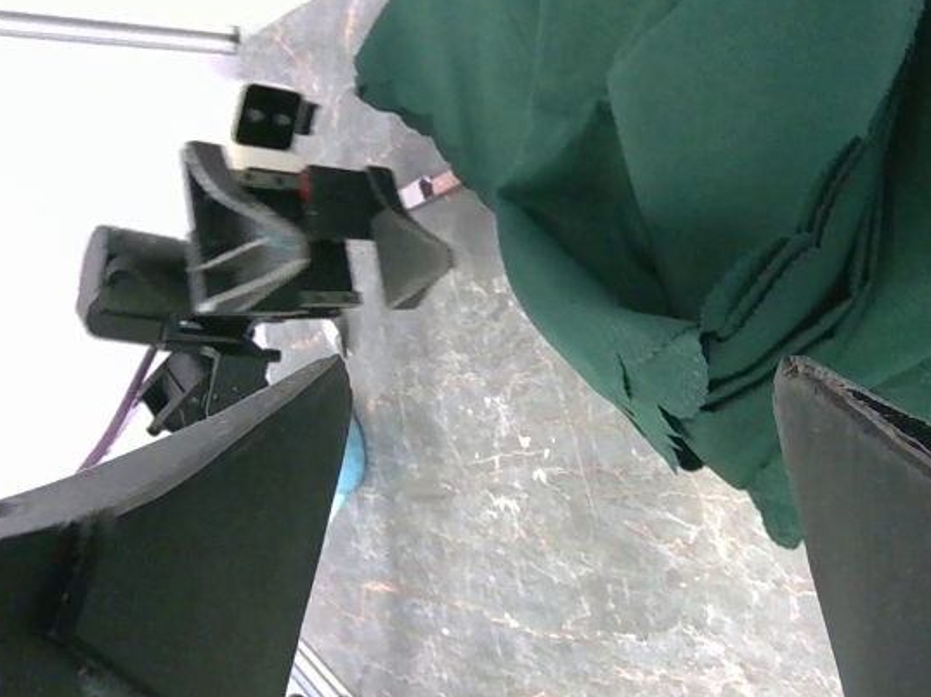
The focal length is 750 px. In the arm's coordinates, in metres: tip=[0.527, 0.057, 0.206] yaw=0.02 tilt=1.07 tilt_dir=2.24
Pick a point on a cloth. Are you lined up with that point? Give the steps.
Cloth: at (784, 181)
Going straight down, the gripper lands at: (726, 339)
Error right in the image ≈ -0.034 m, after correcting for the viewing angle (in raw pixels, the point is right of the landing spot)
Error up in the image ≈ 0.042 m
Image right, in the arm's axes = (cos(yaw), sin(yaw)) = (cos(0.02), sin(0.02)) = (1.000, 0.020)
Image up, in the arm's axes = (-sin(yaw), cos(yaw)) = (-0.020, 1.000)
Move = error right × image right + error up × image up = -0.034 × (1.000, 0.020) + 0.042 × (-0.020, 1.000) = (-0.035, 0.041) m
Goal = tip + move = (0.527, 0.057) + (-0.035, 0.041) = (0.492, 0.098) m
Distance to move = √((-0.035)² + 0.041²) = 0.054 m
Lined up (within 0.02 m)? 0.054 ≥ 0.02, so no
